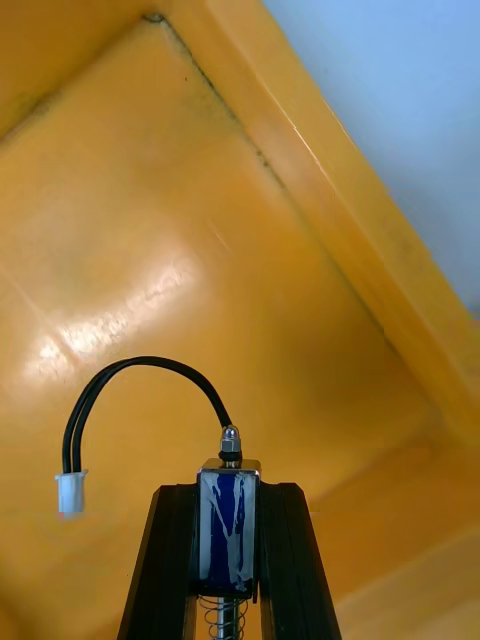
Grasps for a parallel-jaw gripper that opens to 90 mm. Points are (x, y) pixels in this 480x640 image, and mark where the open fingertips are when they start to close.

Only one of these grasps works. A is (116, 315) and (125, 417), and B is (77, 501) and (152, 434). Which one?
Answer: A

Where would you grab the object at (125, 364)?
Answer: [[94, 396], [213, 331]]

